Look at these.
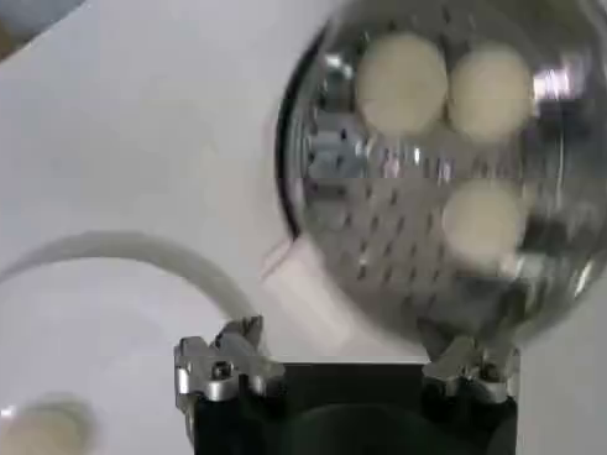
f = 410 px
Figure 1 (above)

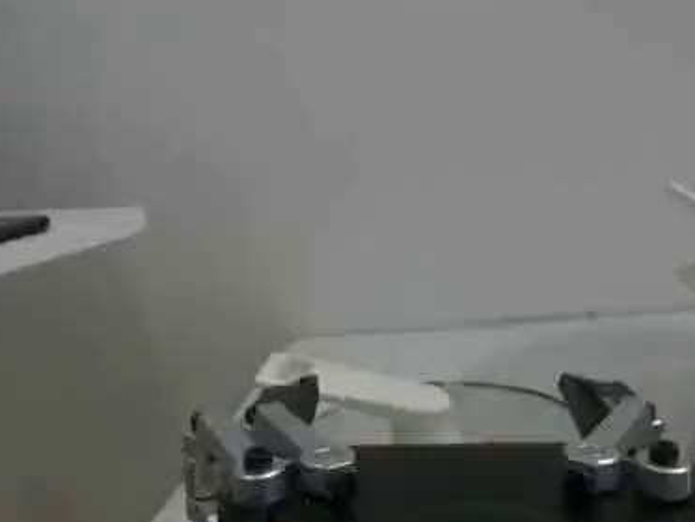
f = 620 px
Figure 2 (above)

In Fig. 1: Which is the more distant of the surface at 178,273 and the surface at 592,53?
Farther: the surface at 178,273
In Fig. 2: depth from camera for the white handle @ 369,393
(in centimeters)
It's about 46.9 cm away.
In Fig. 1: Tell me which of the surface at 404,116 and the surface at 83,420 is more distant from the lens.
The surface at 83,420, it's more distant.
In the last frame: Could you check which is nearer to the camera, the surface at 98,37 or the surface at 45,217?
The surface at 45,217, I think.
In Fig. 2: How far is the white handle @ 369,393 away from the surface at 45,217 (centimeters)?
Roughly 26.9 cm.
